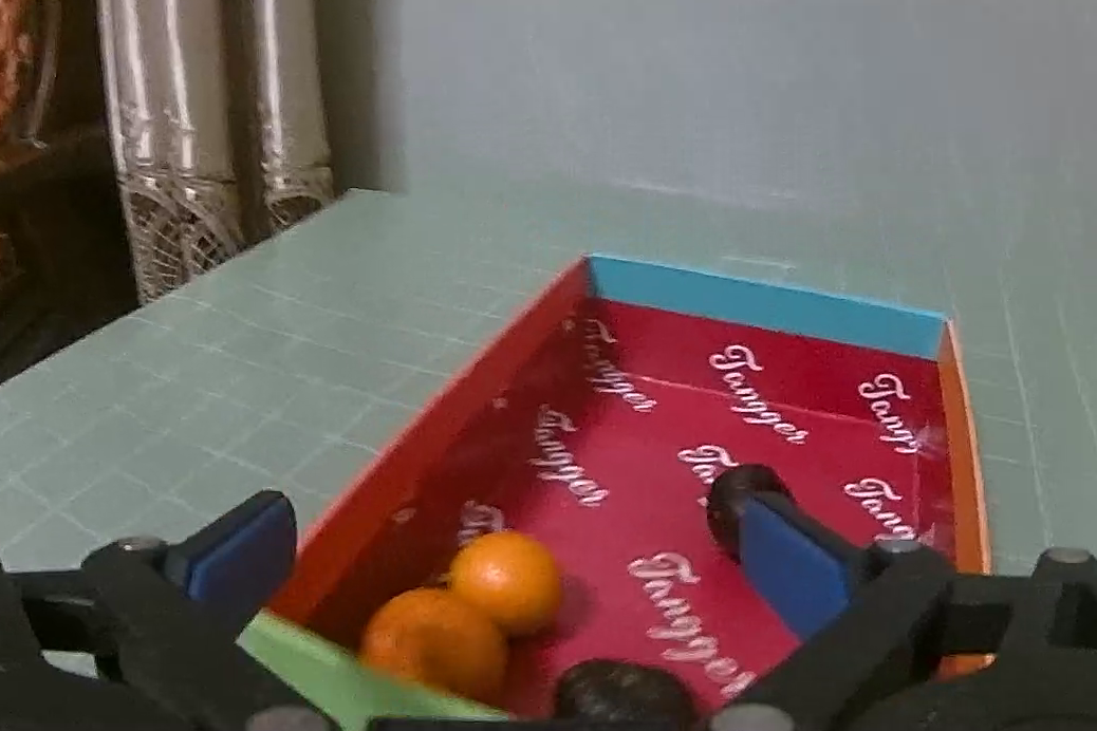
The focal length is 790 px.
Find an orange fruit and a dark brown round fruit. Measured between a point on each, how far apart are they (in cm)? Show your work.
Orange fruit: at (509, 575), depth ≈ 21.4 cm
Dark brown round fruit: at (603, 689), depth ≈ 18.3 cm
Offset in the image plane ≈ 3.2 cm
Depth offset = 21.4 − 18.3 = 3.1 cm
Straight-line distance = √(offset in the image plane² + depth offset²) = √(3.2² + 3.1²) = 4.5 cm
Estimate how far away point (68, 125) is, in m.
0.647
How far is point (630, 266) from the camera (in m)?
0.348
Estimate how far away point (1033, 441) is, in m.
0.310
